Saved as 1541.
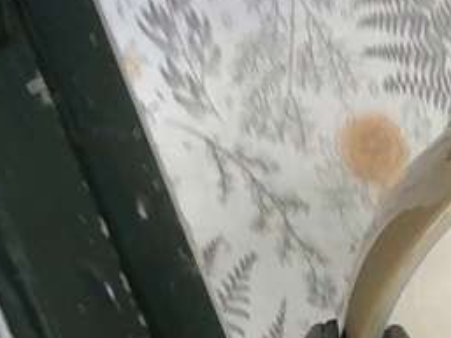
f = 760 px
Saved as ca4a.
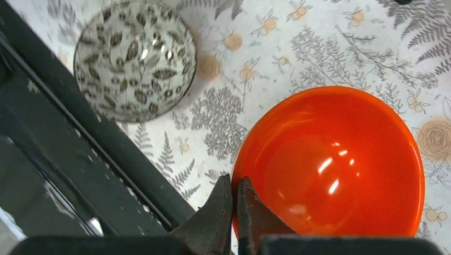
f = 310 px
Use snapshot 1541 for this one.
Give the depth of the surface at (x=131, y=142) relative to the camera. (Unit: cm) 41.9 cm.
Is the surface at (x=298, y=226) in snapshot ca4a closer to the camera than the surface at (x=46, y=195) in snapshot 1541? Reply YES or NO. YES.
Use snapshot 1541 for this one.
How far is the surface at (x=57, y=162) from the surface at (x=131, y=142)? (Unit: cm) 4.0 cm.
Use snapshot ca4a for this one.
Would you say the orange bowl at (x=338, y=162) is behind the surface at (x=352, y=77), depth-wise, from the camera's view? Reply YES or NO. NO.
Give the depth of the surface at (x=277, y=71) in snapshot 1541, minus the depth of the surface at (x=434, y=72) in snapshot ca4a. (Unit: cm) 11.8 cm.
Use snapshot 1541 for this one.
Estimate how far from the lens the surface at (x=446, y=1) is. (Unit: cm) 45.7 cm.
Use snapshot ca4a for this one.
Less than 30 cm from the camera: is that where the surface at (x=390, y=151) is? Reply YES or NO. YES.
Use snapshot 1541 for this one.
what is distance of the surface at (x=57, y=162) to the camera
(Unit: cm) 40.1 cm.
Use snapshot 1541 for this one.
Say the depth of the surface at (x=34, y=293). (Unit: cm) 38.3 cm.
